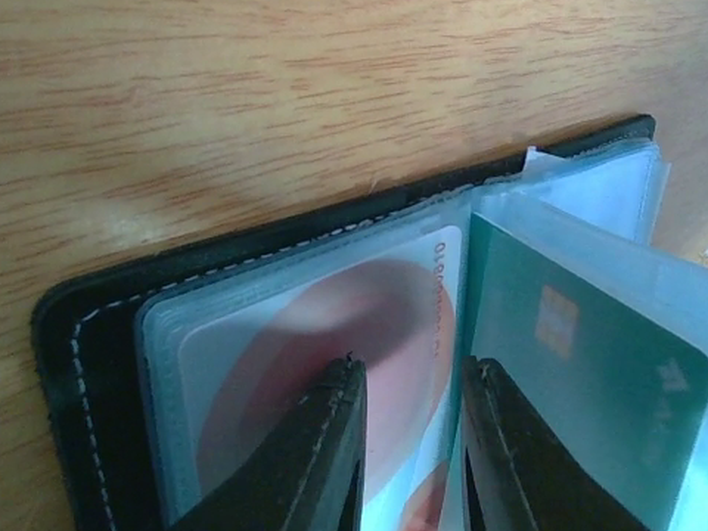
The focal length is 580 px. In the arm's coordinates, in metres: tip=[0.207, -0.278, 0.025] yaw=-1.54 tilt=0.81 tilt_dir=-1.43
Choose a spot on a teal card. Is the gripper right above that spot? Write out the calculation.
Teal card: pixel (623, 388)
Going straight down, the gripper lands at: (379, 367)
Gap right in the picture ≈ 0.016 m
Gap up in the picture ≈ 0.009 m (measured in the arm's xy plane; from this camera angle, the point appears below the landing spot)
Picture right, in the arm's axes = (cos(yaw), sin(yaw)) = (cos(-1.54), sin(-1.54)) = (0.031, -1.000)
Picture up, in the arm's axes = (-sin(yaw), cos(yaw)) = (1.000, 0.031)
Move = gap right · picture right + gap up · picture up = 0.016 · (0.031, -1.000) + 0.009 · (1.000, 0.031) = (0.009, -0.016) m
Goal = tip + move = (0.207, -0.278) + (0.009, -0.016) = (0.216, -0.294) m
Distance to move = √(0.009² + (-0.016)²) = 0.018 m
Lined up (within 0.02 m)? 0.018 < 0.02, so yes
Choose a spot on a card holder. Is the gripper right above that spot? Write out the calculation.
Card holder: pixel (84, 319)
Going straight down, the gripper lands at: (379, 367)
Gap right in the picture ≈ -0.040 m
Gap up in the picture ≈ 0.026 m
Picture right, in the arm's axes = (cos(yaw), sin(yaw)) = (cos(-1.54), sin(-1.54)) = (0.031, -1.000)
Picture up, in the arm's axes = (-sin(yaw), cos(yaw)) = (1.000, 0.031)
Move = gap right · picture right + gap up · picture up = -0.040 · (0.031, -1.000) + 0.026 · (1.000, 0.031) = (0.025, 0.041) m
Goal = tip + move = (0.207, -0.278) + (0.025, 0.041) = (0.232, -0.237) m
Distance to move = √(0.025² + 0.041²) = 0.048 m
Lined up (within 0.02 m)? 0.048 ≥ 0.02, so no
